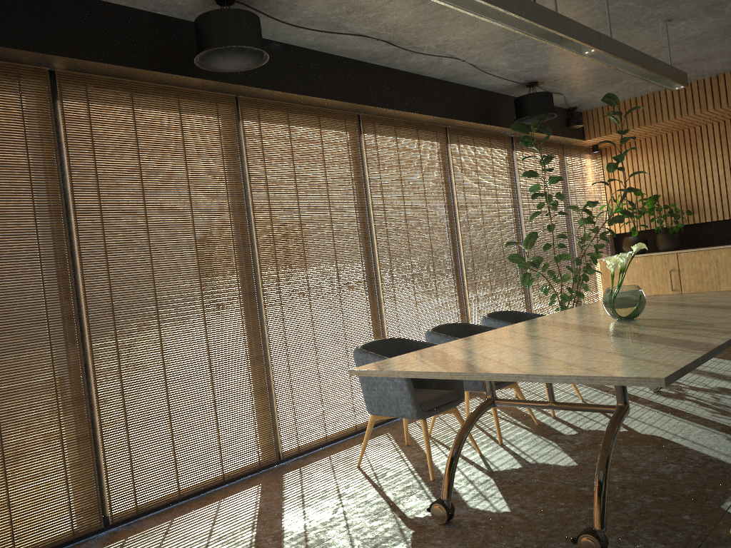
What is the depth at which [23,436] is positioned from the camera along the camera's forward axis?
385 centimetres

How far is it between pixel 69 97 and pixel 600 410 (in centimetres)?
388

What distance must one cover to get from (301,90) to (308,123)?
0.40m

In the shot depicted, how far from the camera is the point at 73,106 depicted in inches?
167

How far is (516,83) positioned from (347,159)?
2640 mm

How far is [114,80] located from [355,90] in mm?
2246

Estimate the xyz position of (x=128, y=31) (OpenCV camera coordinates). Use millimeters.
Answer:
(-1617, -1656, 4313)

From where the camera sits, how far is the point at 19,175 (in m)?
3.96

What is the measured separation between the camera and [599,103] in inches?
356

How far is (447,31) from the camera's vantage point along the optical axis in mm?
5500

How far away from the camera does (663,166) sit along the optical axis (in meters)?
9.80

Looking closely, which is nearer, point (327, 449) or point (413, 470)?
point (413, 470)

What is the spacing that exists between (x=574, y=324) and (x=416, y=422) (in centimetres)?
206

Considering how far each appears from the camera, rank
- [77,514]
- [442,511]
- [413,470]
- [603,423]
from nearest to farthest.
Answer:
1. [442,511]
2. [77,514]
3. [413,470]
4. [603,423]

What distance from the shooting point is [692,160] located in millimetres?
9523

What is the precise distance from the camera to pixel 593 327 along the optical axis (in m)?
4.36

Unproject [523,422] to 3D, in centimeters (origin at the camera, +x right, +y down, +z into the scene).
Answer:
(141, 132, 563)

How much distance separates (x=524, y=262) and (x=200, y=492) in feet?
16.2

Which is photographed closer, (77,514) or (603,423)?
(77,514)

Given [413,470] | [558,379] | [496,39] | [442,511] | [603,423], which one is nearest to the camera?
[558,379]

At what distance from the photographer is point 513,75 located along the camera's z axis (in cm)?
712

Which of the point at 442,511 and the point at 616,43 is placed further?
the point at 616,43

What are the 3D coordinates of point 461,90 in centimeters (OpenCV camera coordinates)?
(109, -208, 719)
